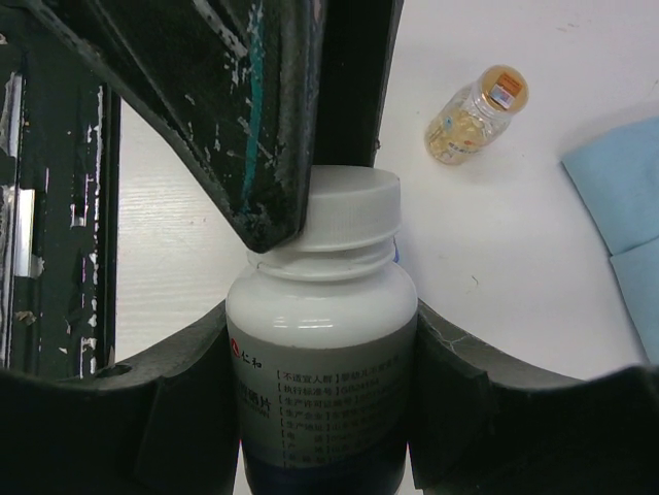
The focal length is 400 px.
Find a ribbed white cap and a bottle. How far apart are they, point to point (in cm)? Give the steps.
Ribbed white cap: pixel (353, 208), depth ≈ 8.7 cm
Bottle: pixel (321, 308), depth ≈ 8.8 cm
Offset in the image plane ≈ 2.3 cm
Depth offset = 8.8 - 8.7 = 0.1 cm
Total distance = sqrt(offset in the image plane^2 + depth offset^2) = sqrt(2.3^2 + 0.1^2) = 2.3 cm
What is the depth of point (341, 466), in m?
0.096
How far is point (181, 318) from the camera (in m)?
0.319
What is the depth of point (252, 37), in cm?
6.3
